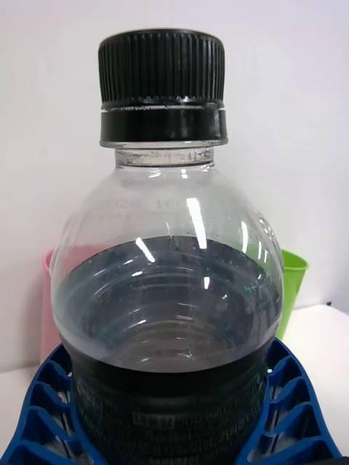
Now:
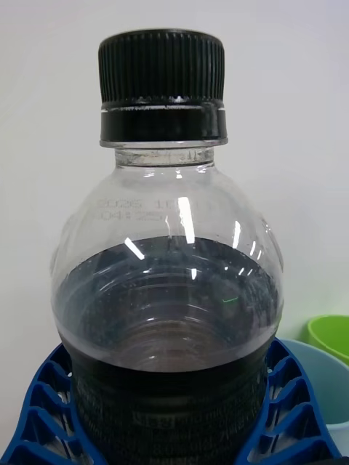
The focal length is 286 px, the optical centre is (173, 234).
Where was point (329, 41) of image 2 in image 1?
[270, 26]
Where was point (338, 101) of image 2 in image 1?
[272, 76]
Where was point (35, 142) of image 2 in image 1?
[39, 59]
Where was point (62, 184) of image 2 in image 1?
[56, 98]
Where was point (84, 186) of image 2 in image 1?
[74, 103]
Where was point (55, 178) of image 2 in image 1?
[52, 92]
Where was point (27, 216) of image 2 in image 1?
[28, 118]
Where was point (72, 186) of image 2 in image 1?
[64, 101]
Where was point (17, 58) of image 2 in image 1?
out of view
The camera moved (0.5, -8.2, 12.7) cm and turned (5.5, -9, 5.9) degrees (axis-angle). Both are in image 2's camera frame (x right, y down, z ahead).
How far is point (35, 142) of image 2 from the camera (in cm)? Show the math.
Match in image 1: (39, 59)
Lens distortion: small
Without the rotation = (39, 59) rotated by (-5.5, 9, -5.9) degrees = (81, 114)
Shift in x = 81 - 35 = 46 px
Pixels from centre = 81 - 173 = -92 px
Depth = (focal length · move right - pixels from centre · move ahead) / shift = (286 · 0.5 - (-92) · 12.7) / 46 = (143 - (-1168.4)) / 46 = 1311.4 / 46 = 28.5 cm
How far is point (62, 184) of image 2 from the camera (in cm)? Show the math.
Match in image 1: (56, 98)
Lens distortion: small
Without the rotation = (56, 98) rotated by (-5.5, 9, -5.9) degrees = (98, 145)
Shift in y = 145 - 184 = -39 px
Pixels from centre = 145 - 234 = -89 px
Depth = (focal length · move down - pixels from centre · move ahead) / shift = (286 · (-8.2) - (-89) · 12.7) / (-39) = (-2345.2 - (-1130.3)) / (-39) = -1214.9 / (-39) = 31.2 cm
